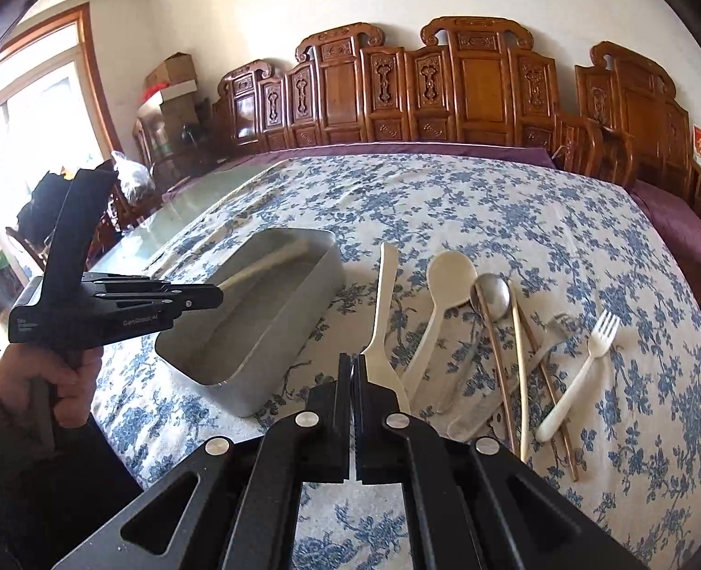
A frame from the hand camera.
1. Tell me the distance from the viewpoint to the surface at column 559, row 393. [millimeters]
175
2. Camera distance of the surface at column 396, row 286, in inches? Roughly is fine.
12
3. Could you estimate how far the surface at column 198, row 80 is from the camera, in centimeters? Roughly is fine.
154
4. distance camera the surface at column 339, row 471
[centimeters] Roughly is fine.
7
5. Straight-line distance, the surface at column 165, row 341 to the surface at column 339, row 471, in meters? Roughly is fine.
0.25
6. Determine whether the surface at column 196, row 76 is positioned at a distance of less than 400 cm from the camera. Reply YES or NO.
YES
